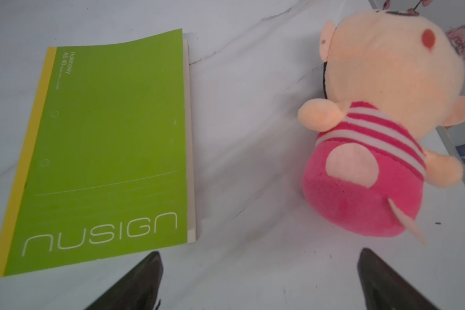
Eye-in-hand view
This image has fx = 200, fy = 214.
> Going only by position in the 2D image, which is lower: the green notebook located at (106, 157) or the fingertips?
The fingertips
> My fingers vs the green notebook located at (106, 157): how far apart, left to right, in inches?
Left by 5.7 inches
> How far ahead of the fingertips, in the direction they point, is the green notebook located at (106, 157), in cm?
Roughly 9.9 centimeters
